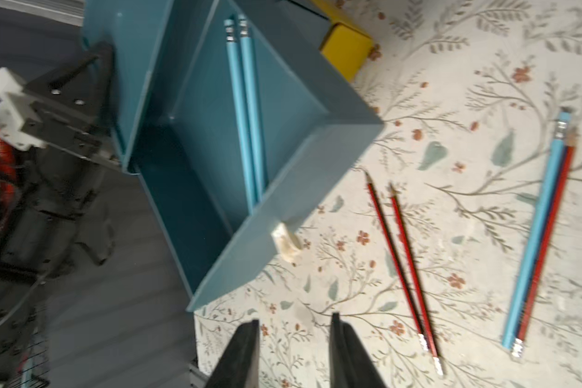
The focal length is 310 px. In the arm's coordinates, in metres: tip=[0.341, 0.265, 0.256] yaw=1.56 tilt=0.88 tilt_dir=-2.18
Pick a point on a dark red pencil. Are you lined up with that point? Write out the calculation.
Dark red pencil: pixel (573, 136)
Spot straight below the gripper: (499, 222)
Error right in the image ≈ 0.047 m
Error up in the image ≈ 0.069 m
Image right, in the arm's axes = (cos(yaw), sin(yaw)) = (cos(1.56), sin(1.56)) = (0.011, 1.000)
Image up, in the arm's axes = (-sin(yaw), cos(yaw)) = (-1.000, 0.011)
Move = error right × image right + error up × image up = 0.047 × (0.011, 1.000) + 0.069 × (-1.000, 0.011) = (-0.068, 0.048) m
New position = tip + move = (0.341, 0.265) + (-0.068, 0.048) = (0.273, 0.313) m
Distance to move = √((-0.068)² + 0.048²) = 0.083 m
Lined up (within 0.02 m)? 0.083 ≥ 0.02, so no
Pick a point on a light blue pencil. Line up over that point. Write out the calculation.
Light blue pencil: pixel (551, 172)
Spot straight below the gripper: (499, 222)
Error right in the image ≈ 0.036 m
Error up in the image ≈ 0.042 m
Image right, in the arm's axes = (cos(yaw), sin(yaw)) = (cos(1.56), sin(1.56)) = (0.011, 1.000)
Image up, in the arm's axes = (-sin(yaw), cos(yaw)) = (-1.000, 0.011)
Move = error right × image right + error up × image up = 0.036 × (0.011, 1.000) + 0.042 × (-1.000, 0.011) = (-0.042, 0.036) m
New position = tip + move = (0.341, 0.265) + (-0.042, 0.036) = (0.299, 0.301) m
Distance to move = √((-0.042)² + 0.036²) = 0.055 m
Lined up to begin with (within 0.02 m)? 0.055 ≥ 0.02, so no
